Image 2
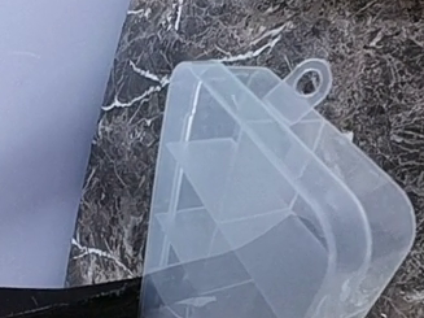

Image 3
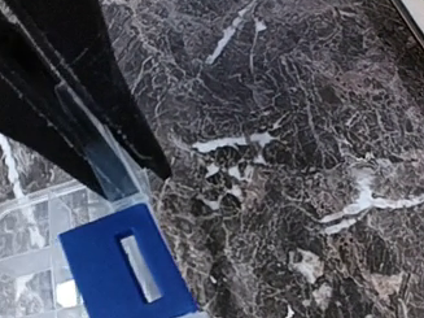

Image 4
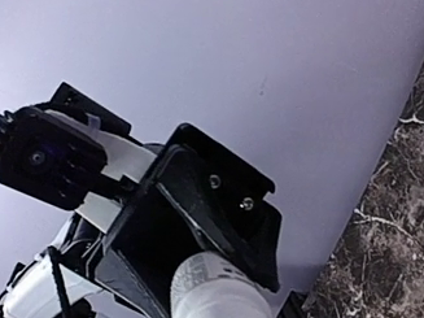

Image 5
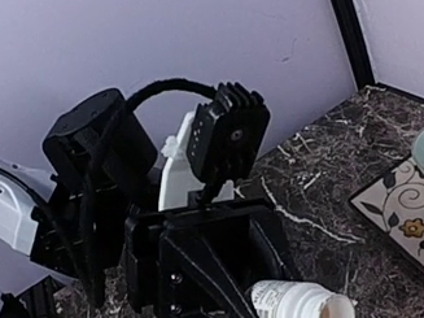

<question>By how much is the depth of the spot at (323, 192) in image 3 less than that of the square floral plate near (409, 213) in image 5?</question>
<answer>324mm</answer>
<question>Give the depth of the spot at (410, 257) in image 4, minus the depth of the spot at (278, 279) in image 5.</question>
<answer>283mm</answer>
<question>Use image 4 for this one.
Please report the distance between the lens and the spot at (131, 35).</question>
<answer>639mm</answer>
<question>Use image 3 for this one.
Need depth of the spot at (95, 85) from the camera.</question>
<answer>95mm</answer>
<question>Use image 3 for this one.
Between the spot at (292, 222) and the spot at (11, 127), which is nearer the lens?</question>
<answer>the spot at (11, 127)</answer>
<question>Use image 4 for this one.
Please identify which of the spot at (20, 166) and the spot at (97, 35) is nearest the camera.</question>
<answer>the spot at (20, 166)</answer>
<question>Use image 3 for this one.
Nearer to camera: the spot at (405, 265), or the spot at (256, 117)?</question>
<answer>the spot at (405, 265)</answer>
